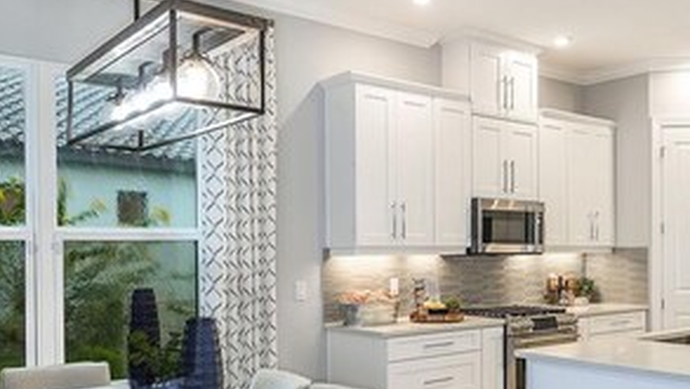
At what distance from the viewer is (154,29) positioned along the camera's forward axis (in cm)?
240

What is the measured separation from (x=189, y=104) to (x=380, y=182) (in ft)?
8.27

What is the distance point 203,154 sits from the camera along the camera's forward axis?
14.8ft

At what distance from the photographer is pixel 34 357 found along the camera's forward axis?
3.97 meters

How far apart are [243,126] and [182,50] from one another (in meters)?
1.99

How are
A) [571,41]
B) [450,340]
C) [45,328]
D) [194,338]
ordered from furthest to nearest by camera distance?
[571,41] → [450,340] → [45,328] → [194,338]

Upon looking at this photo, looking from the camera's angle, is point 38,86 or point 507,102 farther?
point 507,102

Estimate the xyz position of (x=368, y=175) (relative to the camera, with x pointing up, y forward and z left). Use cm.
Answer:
(11, 477, -16)

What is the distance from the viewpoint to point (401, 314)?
5300 millimetres

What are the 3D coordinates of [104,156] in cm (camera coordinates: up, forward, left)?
(19, 431, 130)

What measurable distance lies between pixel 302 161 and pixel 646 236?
309 centimetres

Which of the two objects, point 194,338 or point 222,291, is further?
point 222,291

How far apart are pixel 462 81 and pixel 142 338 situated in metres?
3.44

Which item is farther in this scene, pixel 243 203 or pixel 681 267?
pixel 681 267

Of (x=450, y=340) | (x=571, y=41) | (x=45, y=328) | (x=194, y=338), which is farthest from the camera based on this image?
(x=571, y=41)

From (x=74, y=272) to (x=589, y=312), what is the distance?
3.66 metres

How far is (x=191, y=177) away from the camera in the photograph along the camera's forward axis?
15.2 feet

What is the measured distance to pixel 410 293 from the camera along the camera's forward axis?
5.37 meters

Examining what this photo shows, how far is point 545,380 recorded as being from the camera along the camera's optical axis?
130 inches

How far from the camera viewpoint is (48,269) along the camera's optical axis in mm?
4004

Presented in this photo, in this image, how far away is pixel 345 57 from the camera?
5.16 m

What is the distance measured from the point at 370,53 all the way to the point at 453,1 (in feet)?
2.37

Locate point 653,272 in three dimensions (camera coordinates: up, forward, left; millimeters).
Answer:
(-643, 6059, -2558)
